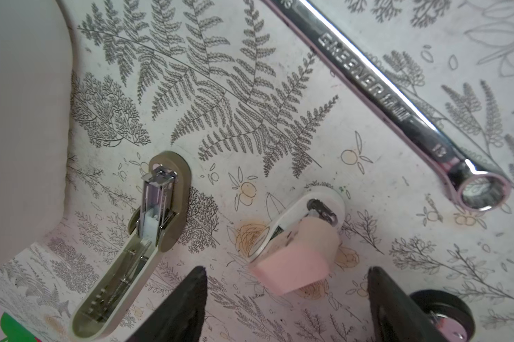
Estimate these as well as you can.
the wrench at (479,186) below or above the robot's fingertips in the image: Above.
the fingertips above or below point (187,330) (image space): Above.
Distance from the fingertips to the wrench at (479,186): 9.4 centimeters.
